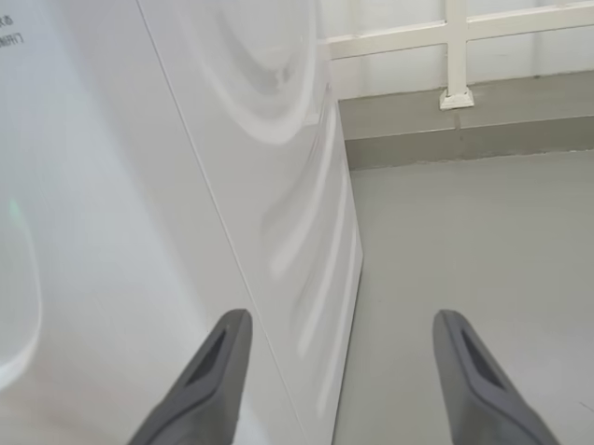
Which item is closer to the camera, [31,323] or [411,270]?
[31,323]

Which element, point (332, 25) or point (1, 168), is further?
point (332, 25)

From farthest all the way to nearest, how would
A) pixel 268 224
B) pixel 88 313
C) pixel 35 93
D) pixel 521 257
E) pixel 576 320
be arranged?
pixel 521 257, pixel 576 320, pixel 268 224, pixel 88 313, pixel 35 93

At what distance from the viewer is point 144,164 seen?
8.17 inches

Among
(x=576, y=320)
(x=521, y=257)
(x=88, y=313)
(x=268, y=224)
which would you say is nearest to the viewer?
(x=88, y=313)

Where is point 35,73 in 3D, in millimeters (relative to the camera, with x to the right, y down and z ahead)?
(-98, -55, 186)

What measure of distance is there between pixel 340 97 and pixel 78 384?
1024 millimetres

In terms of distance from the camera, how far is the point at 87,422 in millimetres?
344

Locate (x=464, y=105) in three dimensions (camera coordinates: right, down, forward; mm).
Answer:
(370, -255, 1035)

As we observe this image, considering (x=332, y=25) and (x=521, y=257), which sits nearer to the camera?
(x=521, y=257)

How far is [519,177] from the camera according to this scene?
0.89 m

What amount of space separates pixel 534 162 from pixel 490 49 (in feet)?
1.02

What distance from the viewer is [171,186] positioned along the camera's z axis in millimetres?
226

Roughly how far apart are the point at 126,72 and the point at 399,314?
0.53 meters

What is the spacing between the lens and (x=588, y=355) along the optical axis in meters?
0.51

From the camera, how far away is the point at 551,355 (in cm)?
52.5

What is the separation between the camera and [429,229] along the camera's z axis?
0.81 m

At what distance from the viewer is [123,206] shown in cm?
21.3

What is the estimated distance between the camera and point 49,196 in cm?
21.9

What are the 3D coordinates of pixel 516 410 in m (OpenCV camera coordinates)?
(0.037, 0.031, 0.071)

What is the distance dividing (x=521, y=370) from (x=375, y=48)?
788mm

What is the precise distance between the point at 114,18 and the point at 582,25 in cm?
102.3

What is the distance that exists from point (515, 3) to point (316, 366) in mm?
909
